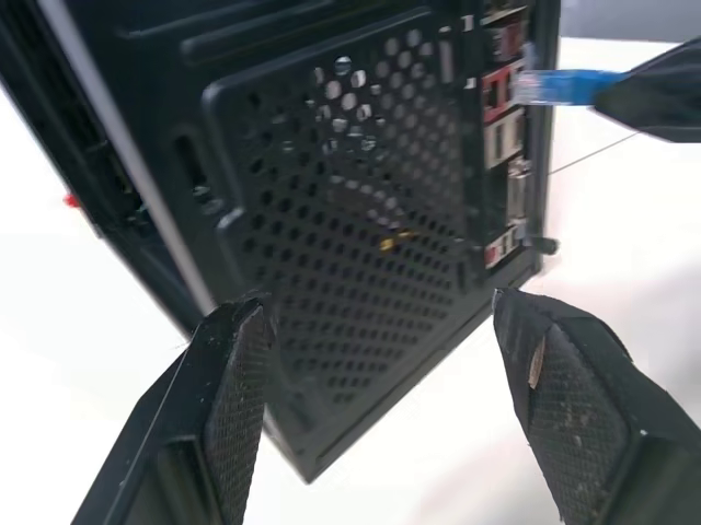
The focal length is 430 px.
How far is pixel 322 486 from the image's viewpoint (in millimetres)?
191

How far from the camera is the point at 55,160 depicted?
37.1 cm

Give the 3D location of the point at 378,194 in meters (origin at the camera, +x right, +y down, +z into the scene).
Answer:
(0.010, -0.025, 0.154)

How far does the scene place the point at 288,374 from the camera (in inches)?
6.11

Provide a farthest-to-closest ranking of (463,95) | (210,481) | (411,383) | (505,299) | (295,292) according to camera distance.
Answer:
(411,383) → (463,95) → (295,292) → (505,299) → (210,481)

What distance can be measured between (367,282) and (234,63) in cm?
9.0

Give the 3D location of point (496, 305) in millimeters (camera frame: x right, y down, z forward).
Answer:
(35, 10, 103)

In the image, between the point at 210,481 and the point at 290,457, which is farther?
the point at 290,457

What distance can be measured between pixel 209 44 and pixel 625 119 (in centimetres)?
13.2

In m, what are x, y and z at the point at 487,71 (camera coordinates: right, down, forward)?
(0.055, -0.078, 0.173)

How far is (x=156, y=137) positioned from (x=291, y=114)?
37 millimetres

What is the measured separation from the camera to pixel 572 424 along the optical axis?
0.068 meters

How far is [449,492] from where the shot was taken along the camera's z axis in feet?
0.590

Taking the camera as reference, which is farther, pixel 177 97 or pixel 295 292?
pixel 295 292

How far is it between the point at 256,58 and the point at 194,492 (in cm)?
9.9

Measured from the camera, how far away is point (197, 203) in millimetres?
113

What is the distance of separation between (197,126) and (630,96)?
13.5cm

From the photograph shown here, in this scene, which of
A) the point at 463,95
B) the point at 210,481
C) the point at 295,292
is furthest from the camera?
the point at 463,95

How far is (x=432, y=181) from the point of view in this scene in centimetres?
17.1

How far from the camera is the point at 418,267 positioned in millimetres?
185

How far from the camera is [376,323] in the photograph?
17.9 cm

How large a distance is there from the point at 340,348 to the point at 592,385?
114 millimetres

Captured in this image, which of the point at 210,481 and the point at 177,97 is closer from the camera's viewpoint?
the point at 210,481
